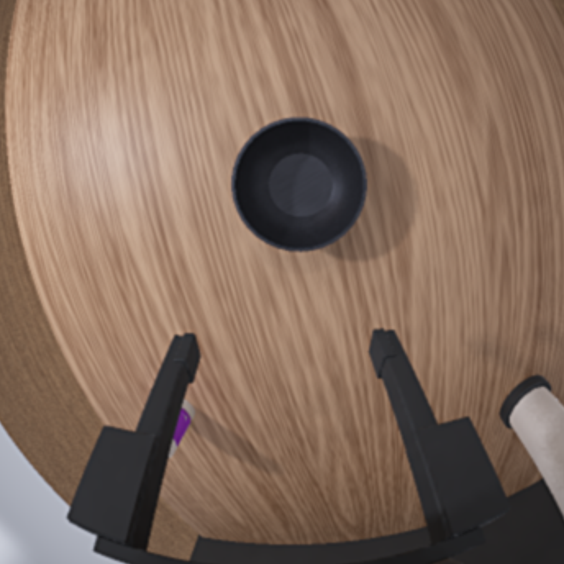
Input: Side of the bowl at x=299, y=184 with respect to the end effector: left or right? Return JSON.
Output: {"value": "right"}
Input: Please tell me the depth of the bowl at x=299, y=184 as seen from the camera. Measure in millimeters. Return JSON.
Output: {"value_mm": 255}
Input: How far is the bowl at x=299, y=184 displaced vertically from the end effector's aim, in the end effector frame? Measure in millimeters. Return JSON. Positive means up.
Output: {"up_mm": 40}
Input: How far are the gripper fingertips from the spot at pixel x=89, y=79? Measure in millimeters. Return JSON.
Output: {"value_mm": 377}
